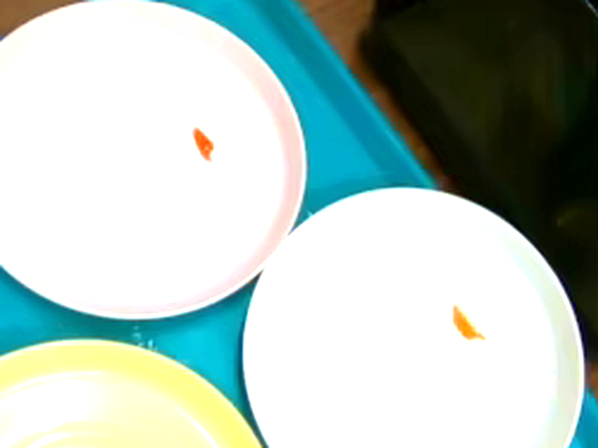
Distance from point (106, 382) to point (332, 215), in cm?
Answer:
~15.0 cm
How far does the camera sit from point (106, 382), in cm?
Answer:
~37.4 cm
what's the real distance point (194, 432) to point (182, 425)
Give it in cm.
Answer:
~0.7 cm
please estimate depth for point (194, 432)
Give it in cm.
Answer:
~38.0 cm
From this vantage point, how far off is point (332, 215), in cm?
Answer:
~42.8 cm
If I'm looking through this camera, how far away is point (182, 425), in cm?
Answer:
~38.0 cm
